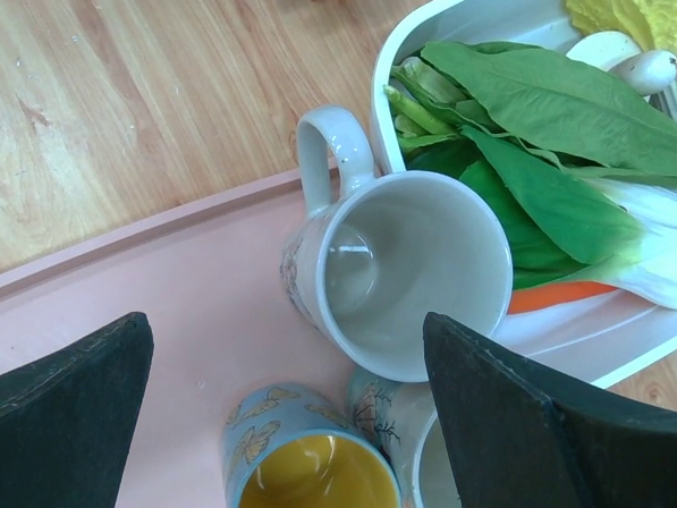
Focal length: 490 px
When the mug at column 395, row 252 is pulled away from the carrot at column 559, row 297, which side of the mug goes last, left or right?
=> right
Suppose a hand presses on the camera-view left side of the mug and shoves it sideways; will the mug go toward the gripper or away from the gripper?
=> away from the gripper
Splitting the image down the middle and listing items per half, on which half's list, left or right, does the carrot not appear?
=> left
